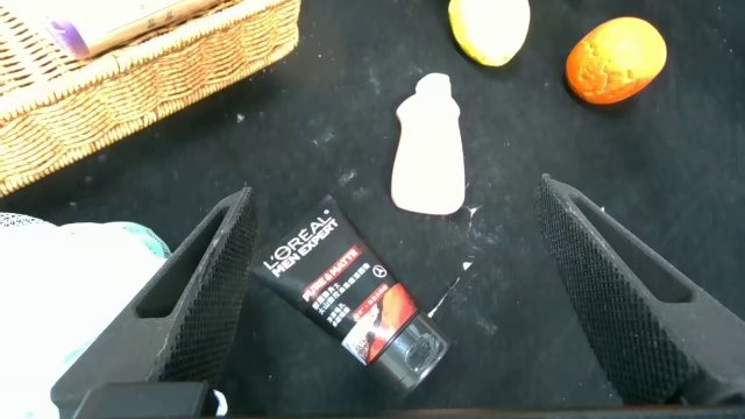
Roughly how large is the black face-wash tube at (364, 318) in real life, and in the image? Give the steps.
Physical size ≈ 12.3 cm
Endpoints: (290, 231), (419, 383)
Size in the image = √((419 - 290)² + (383 - 231)²) = 199 px
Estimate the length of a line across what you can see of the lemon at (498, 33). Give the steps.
Physical size ≈ 6.3 cm
Endpoints: (453, 33), (526, 33)
Size in the image = 526 - 453 = 73 px
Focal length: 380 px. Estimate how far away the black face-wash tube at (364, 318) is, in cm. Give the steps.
Depth = focal length × physical size / size in the image = 380 × 12.3 / 199 = 23.5 cm
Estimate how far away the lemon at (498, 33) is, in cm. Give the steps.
Depth = focal length × physical size / size in the image = 380 × 6.3 / 73 = 32.8 cm
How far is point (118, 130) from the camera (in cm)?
23.7
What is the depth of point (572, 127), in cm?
36.3
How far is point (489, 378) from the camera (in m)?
0.263
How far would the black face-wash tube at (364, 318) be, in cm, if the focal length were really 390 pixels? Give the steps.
Depth = focal length × physical size / size in the image = 390 × 12.3 / 199 = 24.1 cm
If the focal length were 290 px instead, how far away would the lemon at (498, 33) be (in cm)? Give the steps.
Depth = focal length × physical size / size in the image = 290 × 6.3 / 73 = 25.0 cm
